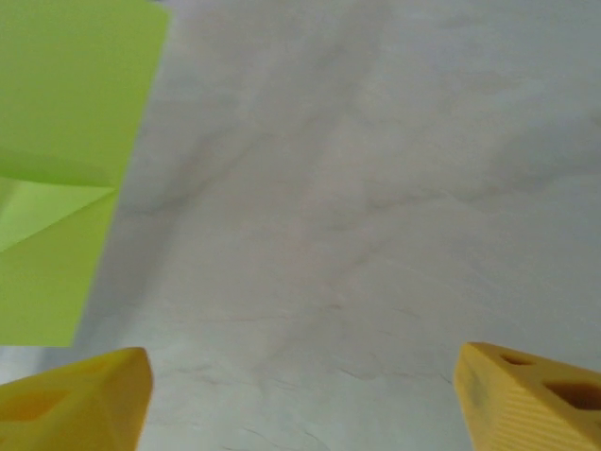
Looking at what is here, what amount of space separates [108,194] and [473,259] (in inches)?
8.82

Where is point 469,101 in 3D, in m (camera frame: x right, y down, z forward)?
(0.126, -0.092, 0.277)

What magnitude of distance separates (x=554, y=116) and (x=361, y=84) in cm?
15.2

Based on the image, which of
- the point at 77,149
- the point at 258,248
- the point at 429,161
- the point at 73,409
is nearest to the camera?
the point at 73,409

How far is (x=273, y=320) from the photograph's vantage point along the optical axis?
30.2 cm

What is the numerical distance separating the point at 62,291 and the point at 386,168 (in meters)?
0.234

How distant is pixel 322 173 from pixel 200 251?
0.144 metres

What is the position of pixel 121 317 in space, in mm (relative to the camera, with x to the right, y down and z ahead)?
(-193, 99, 395)

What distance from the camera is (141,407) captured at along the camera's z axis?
8.9 cm

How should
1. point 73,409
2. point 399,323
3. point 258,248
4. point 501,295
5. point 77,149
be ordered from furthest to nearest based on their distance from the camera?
point 258,248
point 399,323
point 501,295
point 77,149
point 73,409

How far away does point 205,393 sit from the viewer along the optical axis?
313mm

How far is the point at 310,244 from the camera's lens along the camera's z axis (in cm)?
30.7

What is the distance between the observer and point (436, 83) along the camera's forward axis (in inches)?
11.59

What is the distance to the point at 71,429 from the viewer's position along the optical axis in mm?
64

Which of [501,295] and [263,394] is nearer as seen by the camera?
[501,295]

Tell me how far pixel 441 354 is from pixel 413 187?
0.118 metres

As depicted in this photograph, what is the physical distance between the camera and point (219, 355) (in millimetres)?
318

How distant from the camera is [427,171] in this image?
0.906 feet

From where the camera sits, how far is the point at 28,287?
0.198 m

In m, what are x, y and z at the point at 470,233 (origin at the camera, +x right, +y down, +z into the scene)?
(0.114, 0.005, 0.249)

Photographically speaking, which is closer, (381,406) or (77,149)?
(77,149)

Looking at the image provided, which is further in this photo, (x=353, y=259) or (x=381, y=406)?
(x=353, y=259)

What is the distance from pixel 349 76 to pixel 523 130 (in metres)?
0.157
